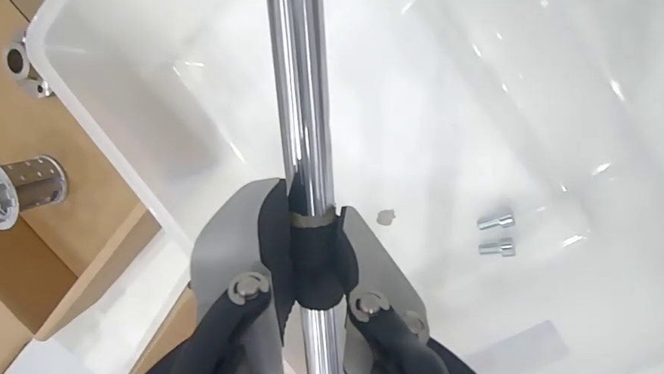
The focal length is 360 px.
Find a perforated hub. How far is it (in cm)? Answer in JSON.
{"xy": [7, 189], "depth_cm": 27.7}
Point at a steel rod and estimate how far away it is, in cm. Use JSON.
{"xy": [297, 41], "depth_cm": 11.0}
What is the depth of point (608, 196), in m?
0.21
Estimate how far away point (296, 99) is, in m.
0.12
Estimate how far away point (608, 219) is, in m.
0.22
